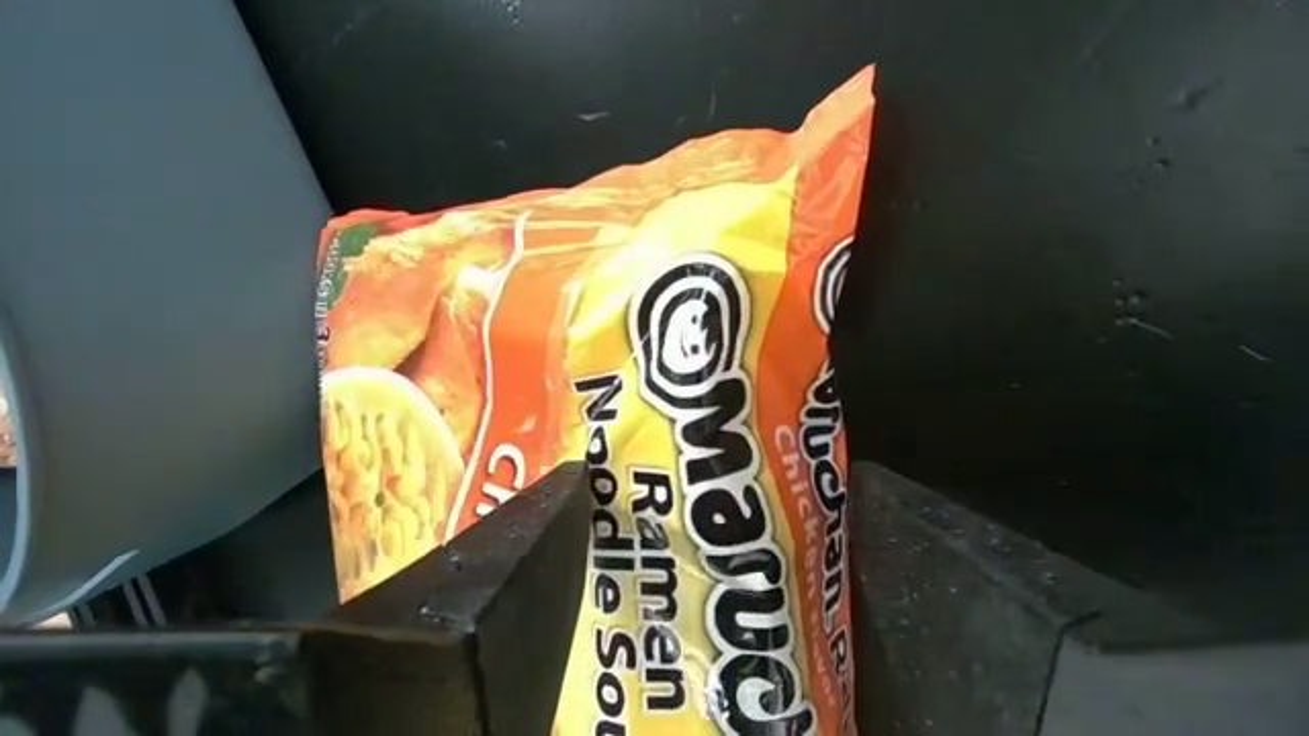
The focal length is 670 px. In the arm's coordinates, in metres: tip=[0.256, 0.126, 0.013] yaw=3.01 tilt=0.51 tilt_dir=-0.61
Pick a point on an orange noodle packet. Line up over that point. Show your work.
Orange noodle packet: pixel (612, 491)
Where the gripper would land: (722, 489)
Offset right in the image ≈ -0.009 m
Offset up in the image ≈ 0.004 m
Image right, in the arm's axes = (cos(yaw), sin(yaw)) = (cos(3.01), sin(3.01)) = (-0.991, 0.131)
Image up, in the arm's axes = (-sin(yaw), cos(yaw)) = (-0.131, -0.991)
Move = offset right × image right + offset up × image up = -0.009 × (-0.991, 0.131) + 0.004 × (-0.131, -0.991) = (0.008, -0.005) m
Target = tip + move = (0.256, 0.126) + (0.008, -0.005) = (0.264, 0.121) m
Distance to move = √(0.008² + (-0.005)²) = 0.009 m
Lined up before the move (within 0.02 m)? 0.009 < 0.02, so yes
